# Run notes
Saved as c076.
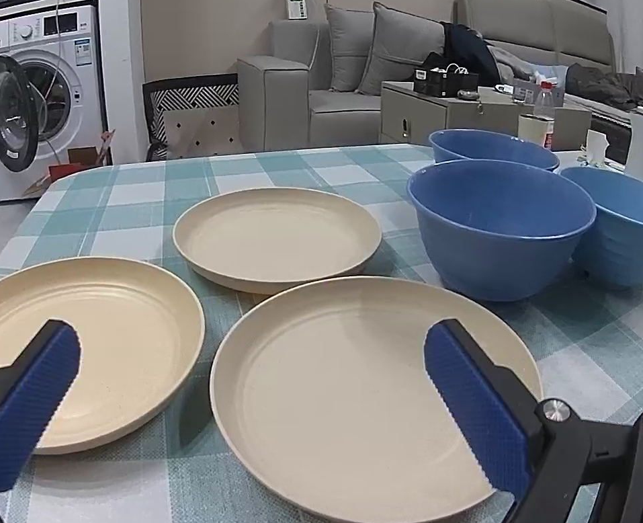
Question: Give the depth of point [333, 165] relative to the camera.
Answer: 64.3 centimetres

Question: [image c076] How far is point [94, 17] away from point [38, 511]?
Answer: 178.1 centimetres

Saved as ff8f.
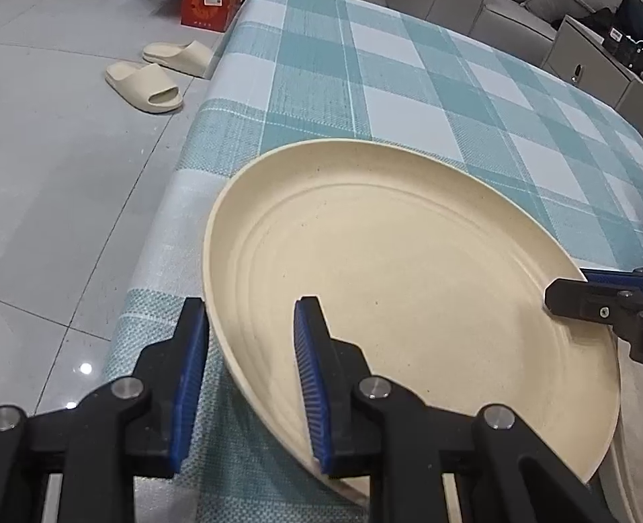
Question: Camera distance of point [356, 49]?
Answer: 36.1 centimetres

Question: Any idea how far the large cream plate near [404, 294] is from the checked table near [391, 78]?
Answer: 23.4 centimetres

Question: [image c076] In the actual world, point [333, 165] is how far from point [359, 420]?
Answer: 48.1 centimetres

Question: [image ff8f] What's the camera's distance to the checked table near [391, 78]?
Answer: 34.1 centimetres

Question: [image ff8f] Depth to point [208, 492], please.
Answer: 12.3 centimetres

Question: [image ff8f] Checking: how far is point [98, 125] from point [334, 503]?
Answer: 94.4 centimetres

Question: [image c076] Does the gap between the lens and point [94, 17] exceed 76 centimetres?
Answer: Yes

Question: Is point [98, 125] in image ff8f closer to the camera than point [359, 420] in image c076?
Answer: No

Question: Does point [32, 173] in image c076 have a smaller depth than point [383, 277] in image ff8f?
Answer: No

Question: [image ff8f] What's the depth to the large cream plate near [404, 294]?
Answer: 18.9 centimetres

